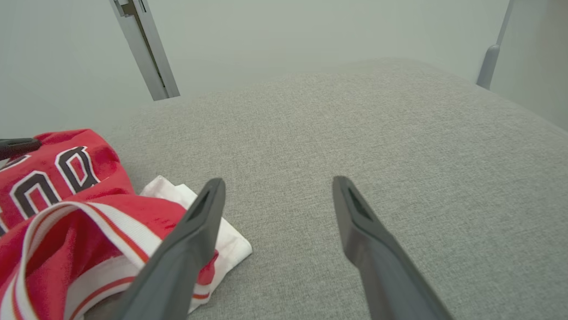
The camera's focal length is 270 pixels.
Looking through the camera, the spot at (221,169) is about 259 mm away.
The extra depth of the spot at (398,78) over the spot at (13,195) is 234 mm.
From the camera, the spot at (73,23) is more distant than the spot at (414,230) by 390 mm.
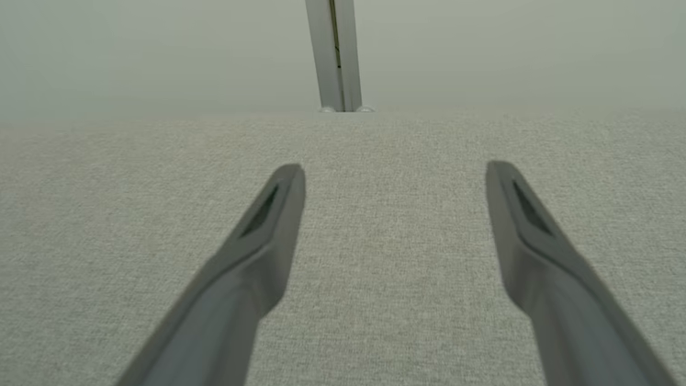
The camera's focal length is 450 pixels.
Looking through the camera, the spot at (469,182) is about 344 mm away.
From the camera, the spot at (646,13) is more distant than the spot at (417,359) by 384 mm.
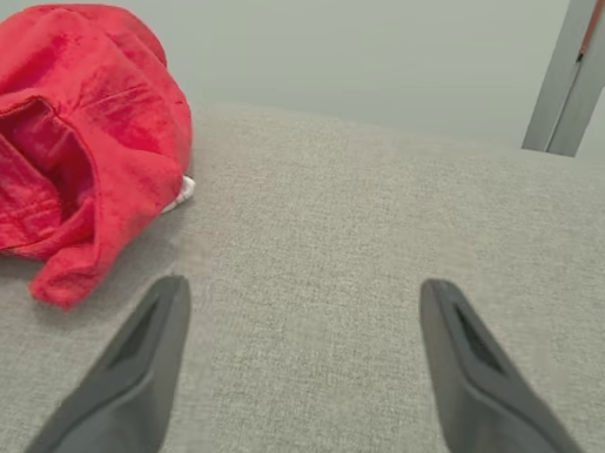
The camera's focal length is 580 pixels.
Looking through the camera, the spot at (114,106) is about 292 mm away.
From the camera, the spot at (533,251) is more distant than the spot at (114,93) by 46 mm.
